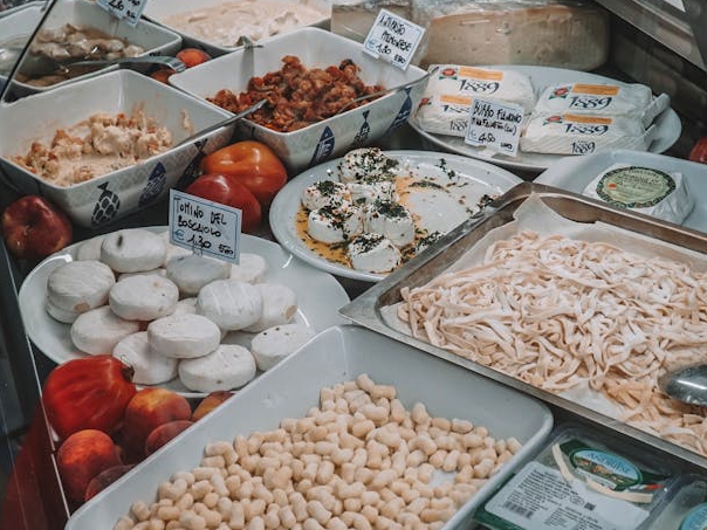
Prompt: The plastic wrapped cheese at (512, 32) and the rectangular white dish at (293, 401): which one is nearer to the camera? Reply in plain English.
Response: Comparing the plastic wrapped cheese at (512, 32) with the rectangular white dish at (293, 401), the nearer to the camera is the rectangular white dish.

Prompt: Give me the depth of the white oval plate at (279, 267). Reply in plain English.
Response: The white oval plate at (279, 267) has a depth from the camera of 1.41 meters.

Prompt: The packaged cheese in plastic tub at (575, 506) — depth? Reply in plain English.
Response: The camera is separated from the packaged cheese in plastic tub at (575, 506) by 1.10 meters.

Prompt: Depth to pixel (258, 420), please. Reply in plain English.
Response: In this image, the depth of pixel (258, 420) is roughly 1.21 meters.

Prompt: Estimate the real-world distance between the packaged cheese in plastic tub at (575, 506) and the rectangular white dish at (293, 401). Reply in plain English.
Response: The packaged cheese in plastic tub at (575, 506) and the rectangular white dish at (293, 401) sit about 0.25 meters from each other.

Prompt: I'd like to know the distance between pixel (480, 89) and the white oval plate at (279, 267). Reply in plain English.
Response: The distance from pixel (480, 89) to the white oval plate at (279, 267) is 0.39 meters.

Prompt: Which is closer to the camera if you compare pixel (379, 348) and pixel (480, 89)? Reply in plain English.
Response: Of pixel (379, 348) and pixel (480, 89), nearest the camera position is pixel (379, 348).

Prompt: What's the depth to pixel (213, 314)? Reply in plain English.
Response: In this image, the depth of pixel (213, 314) is roughly 1.29 meters.

